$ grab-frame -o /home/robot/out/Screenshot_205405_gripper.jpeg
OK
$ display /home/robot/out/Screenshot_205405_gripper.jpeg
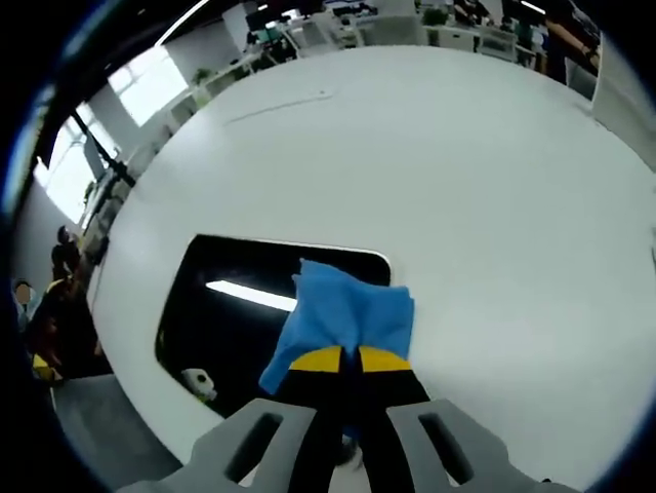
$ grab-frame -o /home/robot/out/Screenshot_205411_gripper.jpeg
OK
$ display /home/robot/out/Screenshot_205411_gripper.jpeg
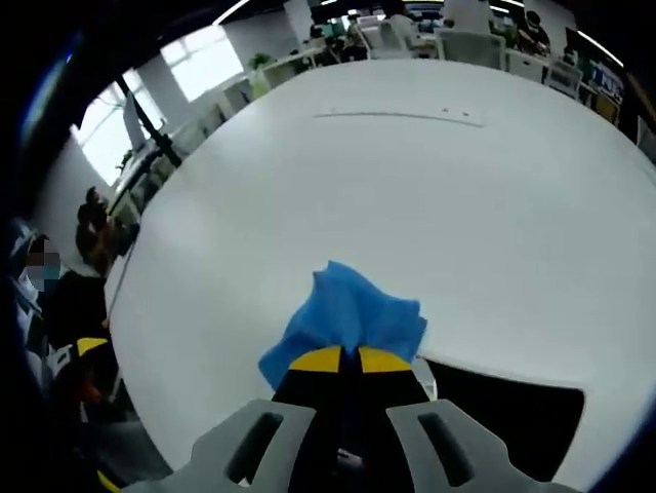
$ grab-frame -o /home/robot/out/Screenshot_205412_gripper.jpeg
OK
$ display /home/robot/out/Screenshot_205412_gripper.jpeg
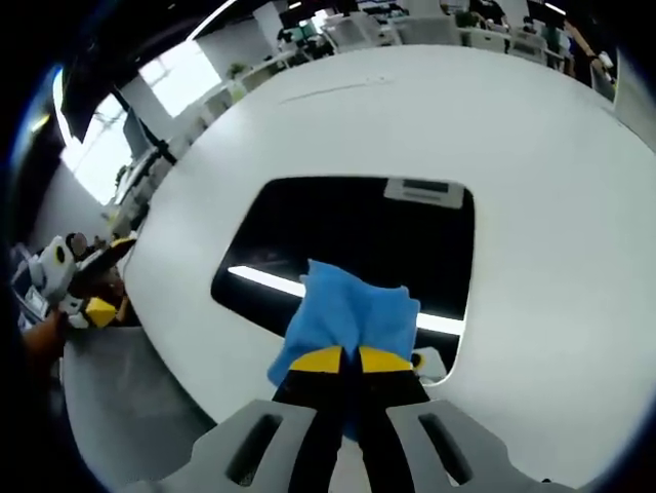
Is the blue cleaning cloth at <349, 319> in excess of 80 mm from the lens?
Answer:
yes
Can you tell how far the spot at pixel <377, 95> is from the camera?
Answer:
305 mm
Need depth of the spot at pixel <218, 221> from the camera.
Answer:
258 mm
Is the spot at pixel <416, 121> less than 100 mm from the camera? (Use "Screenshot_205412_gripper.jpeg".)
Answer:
no
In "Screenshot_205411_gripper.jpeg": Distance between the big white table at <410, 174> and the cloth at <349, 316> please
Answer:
158 mm
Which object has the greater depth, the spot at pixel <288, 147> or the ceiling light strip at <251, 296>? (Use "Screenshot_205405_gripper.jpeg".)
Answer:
the spot at pixel <288, 147>
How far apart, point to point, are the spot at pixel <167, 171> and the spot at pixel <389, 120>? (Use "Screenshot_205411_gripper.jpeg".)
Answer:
2199 mm
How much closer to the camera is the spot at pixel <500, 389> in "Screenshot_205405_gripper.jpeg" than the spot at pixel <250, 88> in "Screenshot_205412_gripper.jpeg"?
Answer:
2595 mm
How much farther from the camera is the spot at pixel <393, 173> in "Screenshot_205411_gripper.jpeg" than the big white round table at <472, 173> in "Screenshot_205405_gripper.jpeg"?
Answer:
36 mm
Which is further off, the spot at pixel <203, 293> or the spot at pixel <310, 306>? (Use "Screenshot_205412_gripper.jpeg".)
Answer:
the spot at pixel <203, 293>
